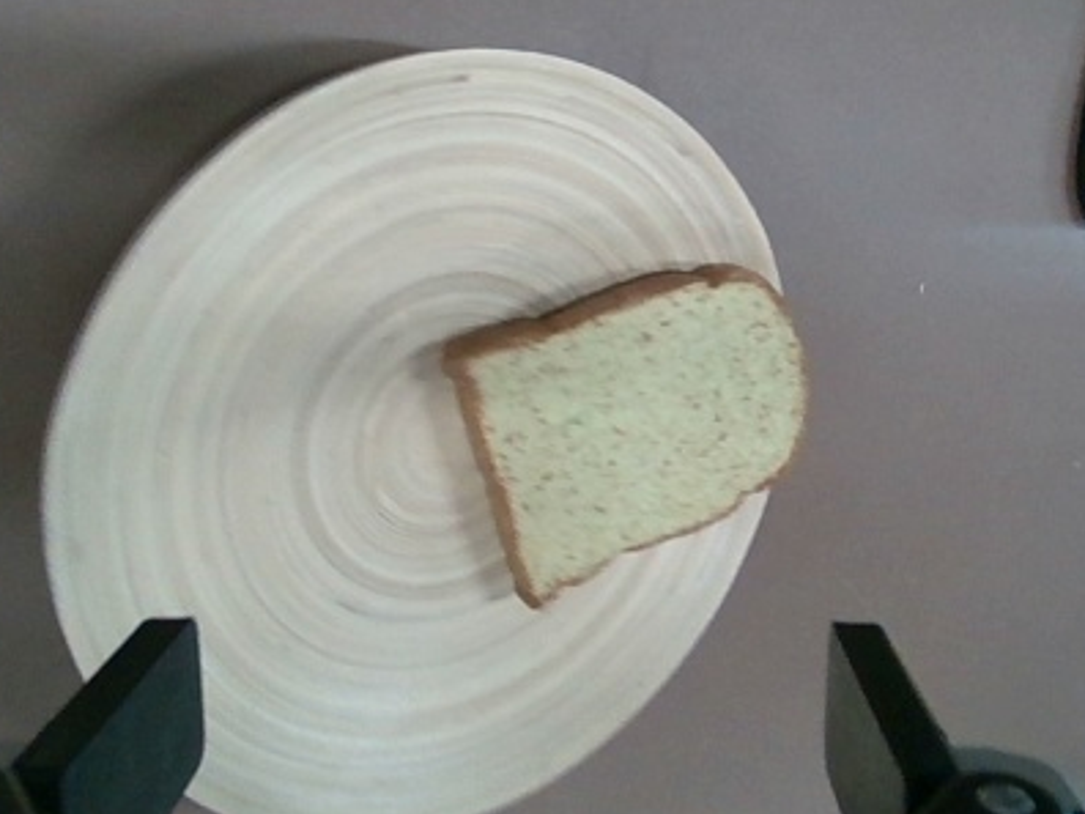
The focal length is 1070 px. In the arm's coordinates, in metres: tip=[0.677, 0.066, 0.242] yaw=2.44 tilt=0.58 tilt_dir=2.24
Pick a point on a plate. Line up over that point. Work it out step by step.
Plate: at (258, 464)
Going straight down, the gripper lands at: (184, 371)
Gap right in the image ≈ 0.026 m
Gap up in the image ≈ -0.041 m
Image right, in the arm's axes = (cos(yaw), sin(yaw)) = (cos(2.44), sin(2.44)) = (-0.764, 0.645)
Image up, in the arm's axes = (-sin(yaw), cos(yaw)) = (-0.645, -0.764)
Move = gap right · image right + gap up · image up = 0.026 · (-0.764, 0.645) + (-0.041) · (-0.645, -0.764) = (0.007, 0.048) m
New position = tip + move = (0.677, 0.066) + (0.007, 0.048) = (0.684, 0.114) m
Distance to move = √(0.007² + 0.048²) = 0.049 m
Lined up before moving (within 0.02 m)? 0.049 ≥ 0.02, so no
